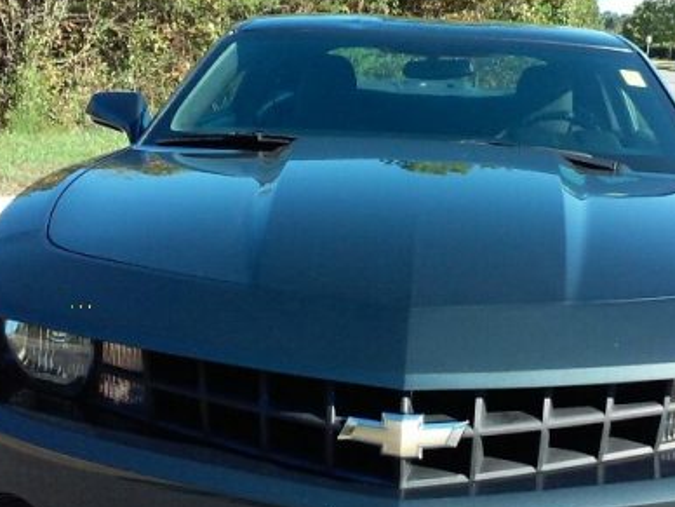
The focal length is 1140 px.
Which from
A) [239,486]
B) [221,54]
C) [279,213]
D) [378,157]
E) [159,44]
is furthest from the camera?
[159,44]

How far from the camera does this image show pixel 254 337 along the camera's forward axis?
6.51 feet

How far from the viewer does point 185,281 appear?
83.9 inches

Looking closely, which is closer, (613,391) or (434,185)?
(613,391)

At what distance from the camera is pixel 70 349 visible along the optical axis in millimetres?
2129

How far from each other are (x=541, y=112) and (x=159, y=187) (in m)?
1.35

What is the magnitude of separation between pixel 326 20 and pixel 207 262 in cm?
204

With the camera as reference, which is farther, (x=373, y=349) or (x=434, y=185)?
(x=434, y=185)

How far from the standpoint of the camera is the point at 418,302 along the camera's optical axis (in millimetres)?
2038

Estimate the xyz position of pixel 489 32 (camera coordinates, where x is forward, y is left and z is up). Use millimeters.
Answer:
(3949, -536, 778)

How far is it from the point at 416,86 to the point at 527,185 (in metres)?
1.03

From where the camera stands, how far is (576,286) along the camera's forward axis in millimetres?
2113

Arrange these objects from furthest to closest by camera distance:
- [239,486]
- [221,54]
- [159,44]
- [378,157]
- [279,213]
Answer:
1. [159,44]
2. [221,54]
3. [378,157]
4. [279,213]
5. [239,486]

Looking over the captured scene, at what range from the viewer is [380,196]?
2559mm

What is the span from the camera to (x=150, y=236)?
7.72 ft

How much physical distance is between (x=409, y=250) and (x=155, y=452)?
62 cm

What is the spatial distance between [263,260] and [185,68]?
1523 centimetres

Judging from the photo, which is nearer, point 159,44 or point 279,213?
point 279,213

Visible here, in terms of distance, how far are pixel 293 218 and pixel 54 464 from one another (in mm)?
696

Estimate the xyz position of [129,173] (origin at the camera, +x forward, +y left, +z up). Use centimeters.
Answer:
(289, 52, 20)

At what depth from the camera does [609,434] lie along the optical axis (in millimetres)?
1977

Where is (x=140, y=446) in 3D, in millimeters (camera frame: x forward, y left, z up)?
(2013, 340, -334)

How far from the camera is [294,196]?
2550 mm
